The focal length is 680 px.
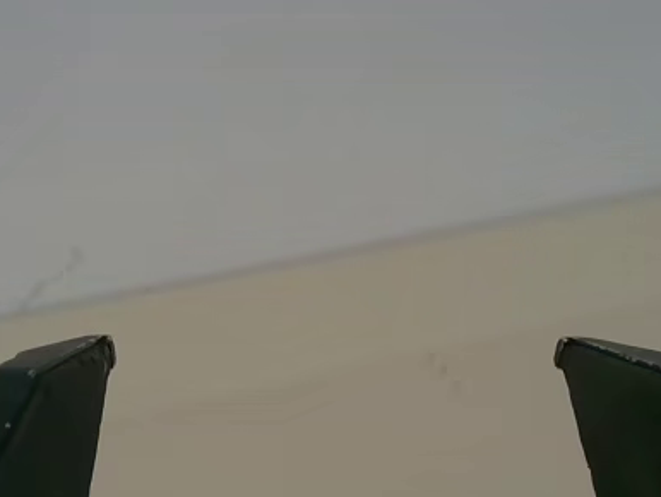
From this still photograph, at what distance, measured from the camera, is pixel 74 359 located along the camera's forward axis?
0.084 m

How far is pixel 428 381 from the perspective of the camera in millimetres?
364

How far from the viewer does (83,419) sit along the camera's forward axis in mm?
85

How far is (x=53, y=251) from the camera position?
1.735 ft

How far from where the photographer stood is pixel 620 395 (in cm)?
8.8
